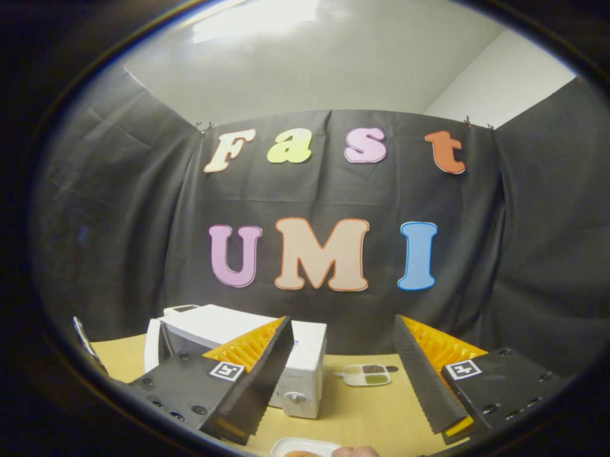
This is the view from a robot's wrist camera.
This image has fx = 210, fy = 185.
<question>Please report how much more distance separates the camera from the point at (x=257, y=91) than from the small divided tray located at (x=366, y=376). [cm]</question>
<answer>109.1</answer>
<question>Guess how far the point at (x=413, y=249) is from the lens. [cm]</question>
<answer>69.6</answer>
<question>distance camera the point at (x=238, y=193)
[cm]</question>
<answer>88.5</answer>
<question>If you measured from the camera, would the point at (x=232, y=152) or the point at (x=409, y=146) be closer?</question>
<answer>point at (x=409, y=146)</answer>
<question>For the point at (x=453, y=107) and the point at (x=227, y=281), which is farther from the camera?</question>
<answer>point at (x=453, y=107)</answer>
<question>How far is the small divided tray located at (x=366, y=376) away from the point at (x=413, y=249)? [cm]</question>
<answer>56.2</answer>
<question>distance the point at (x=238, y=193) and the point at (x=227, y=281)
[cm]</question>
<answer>44.0</answer>
